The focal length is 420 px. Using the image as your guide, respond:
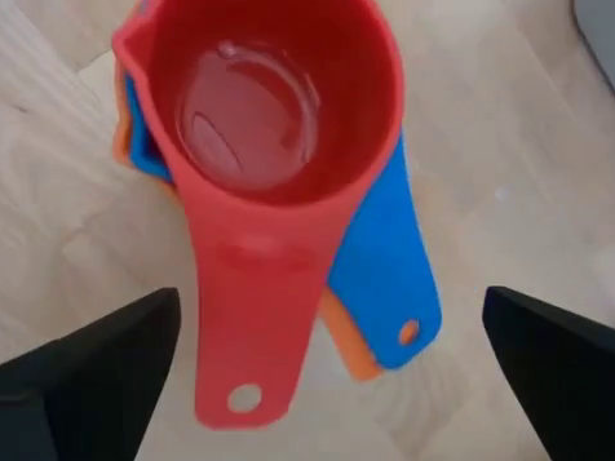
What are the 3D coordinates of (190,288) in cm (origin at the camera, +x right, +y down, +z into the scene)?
(-4.6, 2.3, 16.1)

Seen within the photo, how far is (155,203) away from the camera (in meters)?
0.16

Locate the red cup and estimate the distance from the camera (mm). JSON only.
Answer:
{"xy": [262, 94], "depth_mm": 133}

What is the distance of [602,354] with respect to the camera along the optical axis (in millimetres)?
72

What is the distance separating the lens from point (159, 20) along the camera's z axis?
0.10 meters

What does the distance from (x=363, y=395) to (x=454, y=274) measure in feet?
0.23

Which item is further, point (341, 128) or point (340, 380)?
point (340, 380)

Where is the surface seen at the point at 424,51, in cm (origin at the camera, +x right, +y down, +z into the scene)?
(5.4, -8.4, 19.7)

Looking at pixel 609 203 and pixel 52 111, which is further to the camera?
pixel 609 203

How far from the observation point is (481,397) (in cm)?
20.4

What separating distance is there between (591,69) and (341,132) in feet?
0.61

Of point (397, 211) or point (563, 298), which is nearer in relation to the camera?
point (397, 211)

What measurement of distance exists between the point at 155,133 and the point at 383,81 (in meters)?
0.06

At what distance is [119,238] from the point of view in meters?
0.15

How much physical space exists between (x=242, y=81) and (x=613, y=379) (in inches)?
4.61

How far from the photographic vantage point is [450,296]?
0.20 meters

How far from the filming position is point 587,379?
0.249ft

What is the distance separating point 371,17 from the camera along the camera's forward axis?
0.11 m
